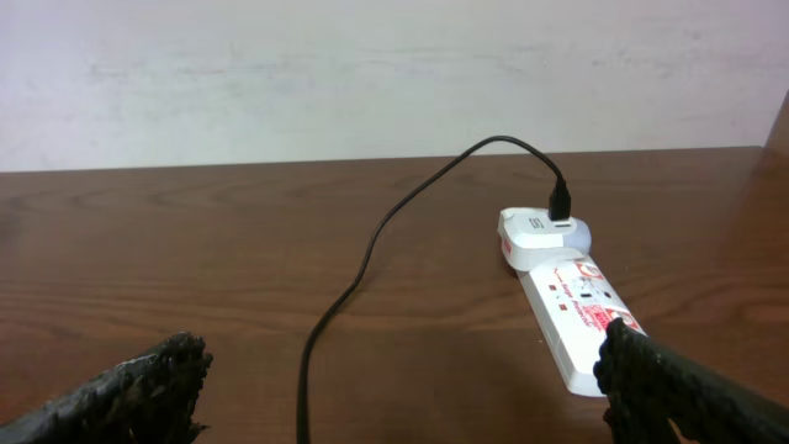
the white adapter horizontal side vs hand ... right
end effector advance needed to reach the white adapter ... 17.7 cm
